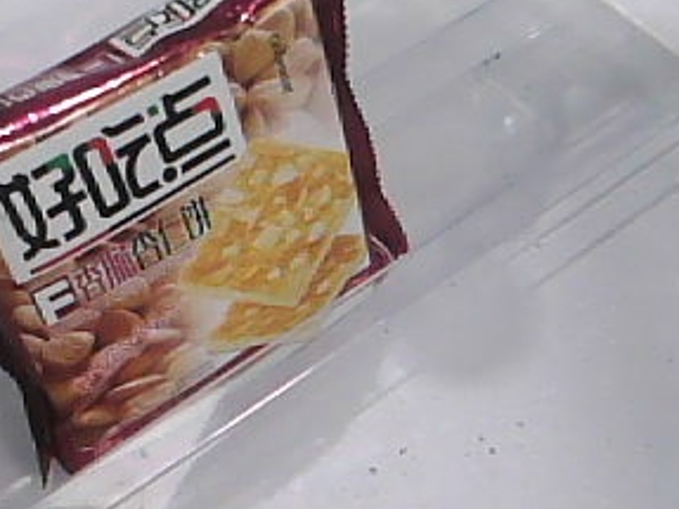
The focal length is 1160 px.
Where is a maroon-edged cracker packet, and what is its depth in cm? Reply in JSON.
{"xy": [154, 211], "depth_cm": 33.6}
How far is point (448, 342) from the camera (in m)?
0.417
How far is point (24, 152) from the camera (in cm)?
30.7
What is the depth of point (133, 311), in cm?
34.8
